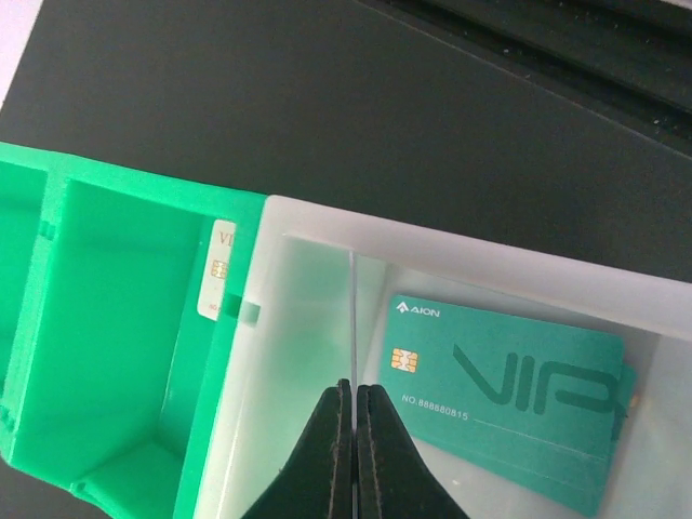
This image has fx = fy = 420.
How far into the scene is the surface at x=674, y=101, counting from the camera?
14.7 cm

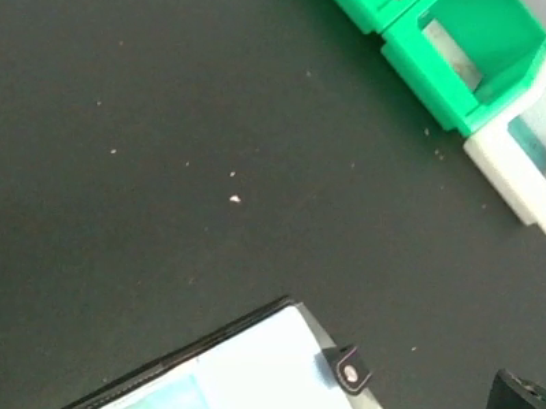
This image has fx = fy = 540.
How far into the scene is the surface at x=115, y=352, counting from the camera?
24.8 cm

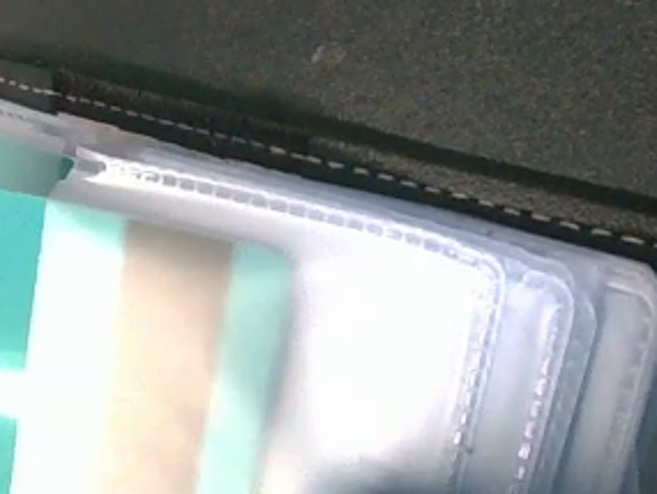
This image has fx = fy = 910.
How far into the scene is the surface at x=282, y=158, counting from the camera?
10.9 cm

